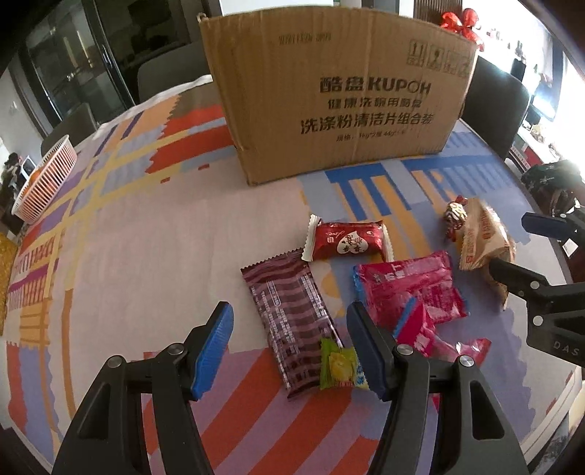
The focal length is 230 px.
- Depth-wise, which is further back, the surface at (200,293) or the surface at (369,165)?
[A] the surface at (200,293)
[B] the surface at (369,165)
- B
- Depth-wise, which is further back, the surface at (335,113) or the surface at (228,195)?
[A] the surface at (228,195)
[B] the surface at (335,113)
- A
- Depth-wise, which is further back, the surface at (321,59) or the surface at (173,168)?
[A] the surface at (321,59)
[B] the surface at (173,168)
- B
